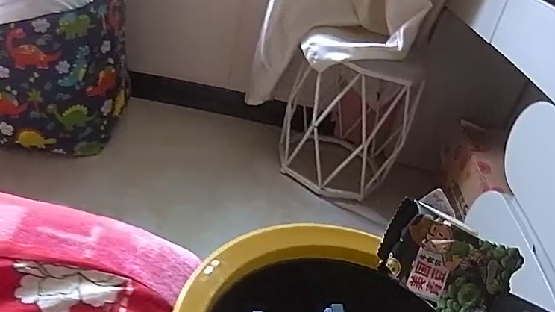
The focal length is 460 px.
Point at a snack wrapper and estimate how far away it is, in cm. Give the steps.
Location: (430, 252)
Opposite edges: (430, 301), (467, 226)
Span in the image = √((467 - 430)² + (301 - 226)²) = 84 px
True span ≈ 4.4 cm
Depth = focal length × true span / span in the image = 460 × 4.4 / 84 = 24.1 cm
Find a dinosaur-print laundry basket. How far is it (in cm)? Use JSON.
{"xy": [49, 80], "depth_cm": 98.1}
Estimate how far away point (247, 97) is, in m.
1.367
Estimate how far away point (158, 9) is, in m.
1.286
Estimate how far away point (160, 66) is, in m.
1.418
